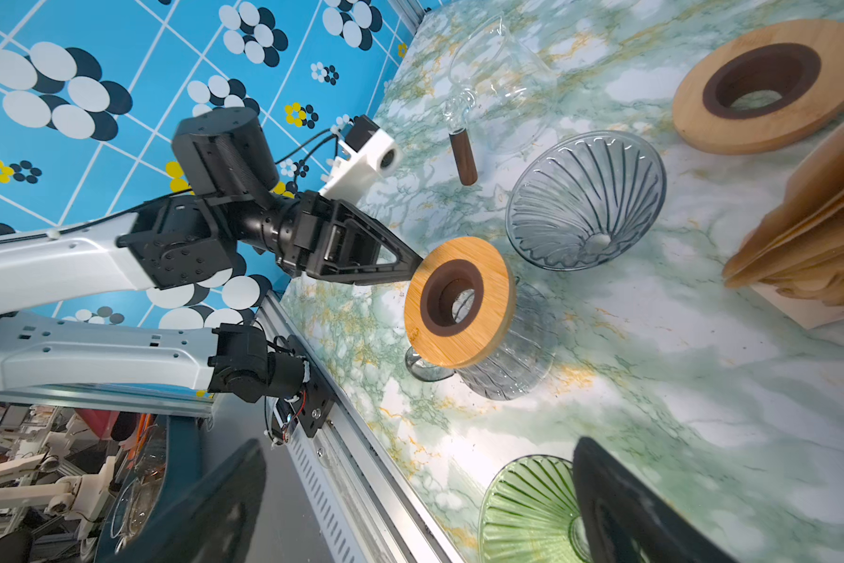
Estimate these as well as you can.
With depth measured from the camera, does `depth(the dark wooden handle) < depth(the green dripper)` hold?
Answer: No
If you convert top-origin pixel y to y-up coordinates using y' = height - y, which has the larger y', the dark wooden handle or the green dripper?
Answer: The dark wooden handle
